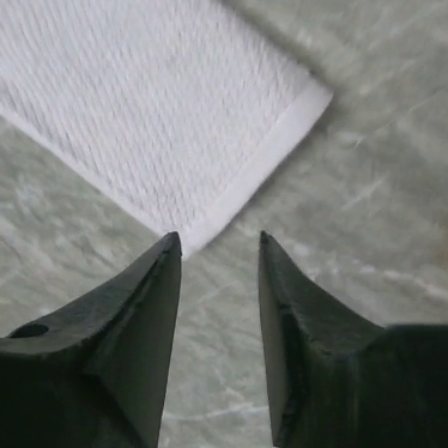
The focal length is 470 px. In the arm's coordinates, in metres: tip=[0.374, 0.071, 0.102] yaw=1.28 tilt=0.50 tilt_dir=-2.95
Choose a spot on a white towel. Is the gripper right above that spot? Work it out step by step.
White towel: pixel (50, 12)
Where the gripper would land: (271, 148)
Gap right in the picture: about -0.109 m
Gap up in the picture: about 0.061 m
Picture right, in the arm's axes = (cos(yaw), sin(yaw)) = (cos(1.28), sin(1.28)) = (0.287, 0.958)
Picture up, in the arm's axes = (-sin(yaw), cos(yaw)) = (-0.958, 0.287)
Move = gap right * picture right + gap up * picture up = -0.109 * (0.287, 0.958) + 0.061 * (-0.958, 0.287) = (-0.090, -0.087) m
New position = tip + move = (0.374, 0.071) + (-0.090, -0.087) = (0.284, -0.016) m
Distance to move = sqrt((-0.090)^2 + (-0.087)^2) = 0.125 m
Lined up (within 0.02 m)? 0.125 >= 0.02, so no
